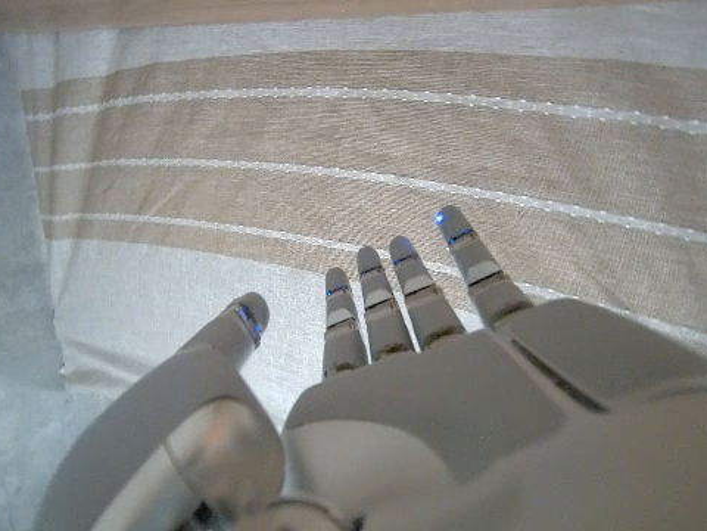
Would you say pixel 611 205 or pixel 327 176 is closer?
pixel 611 205

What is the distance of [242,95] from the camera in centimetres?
55.4

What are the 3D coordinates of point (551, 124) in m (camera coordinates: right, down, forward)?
(0.249, -0.164, 0.440)

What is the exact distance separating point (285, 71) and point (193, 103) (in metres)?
0.194

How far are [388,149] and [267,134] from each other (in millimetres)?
211

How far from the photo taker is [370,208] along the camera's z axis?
528 mm

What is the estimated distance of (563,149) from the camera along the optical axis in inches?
17.40

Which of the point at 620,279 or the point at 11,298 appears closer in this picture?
the point at 620,279

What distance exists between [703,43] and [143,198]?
0.874m

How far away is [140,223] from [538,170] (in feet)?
2.448

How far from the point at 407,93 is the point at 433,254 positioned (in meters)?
0.217

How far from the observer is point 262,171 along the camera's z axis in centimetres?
57.2

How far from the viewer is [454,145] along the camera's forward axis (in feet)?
1.558

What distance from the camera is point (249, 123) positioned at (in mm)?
560

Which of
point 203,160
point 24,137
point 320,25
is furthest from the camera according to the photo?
point 24,137

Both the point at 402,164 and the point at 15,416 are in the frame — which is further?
the point at 15,416

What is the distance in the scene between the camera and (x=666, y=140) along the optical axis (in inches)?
16.29

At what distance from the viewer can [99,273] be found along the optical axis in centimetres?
76.5

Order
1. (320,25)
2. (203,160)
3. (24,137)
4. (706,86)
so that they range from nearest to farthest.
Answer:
1. (706,86)
2. (320,25)
3. (203,160)
4. (24,137)

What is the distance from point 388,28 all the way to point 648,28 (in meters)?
0.296

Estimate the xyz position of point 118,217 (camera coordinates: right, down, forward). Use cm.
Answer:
(-53.1, -9.9, 70.4)

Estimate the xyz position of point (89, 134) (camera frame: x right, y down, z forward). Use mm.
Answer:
(-582, -263, 685)

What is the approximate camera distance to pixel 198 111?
58.7cm
